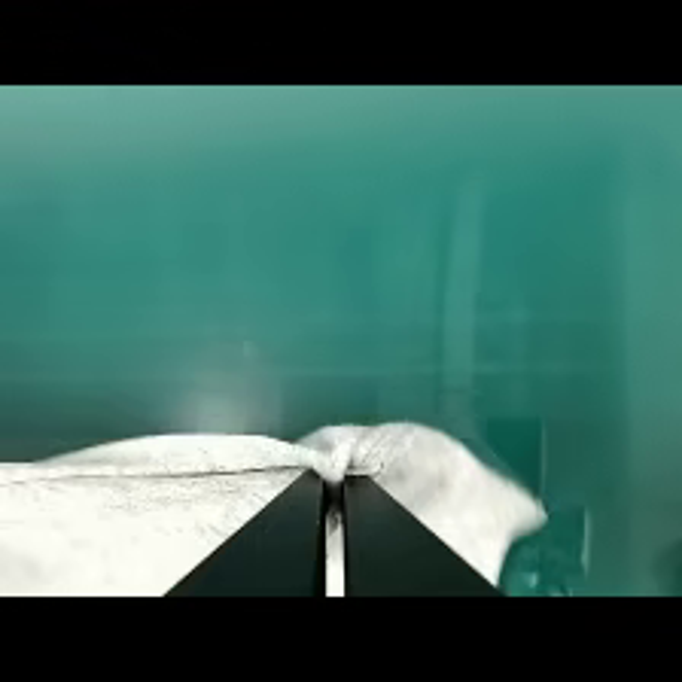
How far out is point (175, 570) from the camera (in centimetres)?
26.1

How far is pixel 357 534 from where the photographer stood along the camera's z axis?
0.419ft

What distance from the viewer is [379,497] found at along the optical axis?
0.14 m

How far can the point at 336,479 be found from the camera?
157 mm

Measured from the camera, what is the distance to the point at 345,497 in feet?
0.48

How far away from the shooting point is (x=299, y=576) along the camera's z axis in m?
0.11

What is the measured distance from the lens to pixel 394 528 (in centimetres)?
12.8

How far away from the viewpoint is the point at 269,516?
134 millimetres

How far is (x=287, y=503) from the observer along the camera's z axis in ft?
0.46
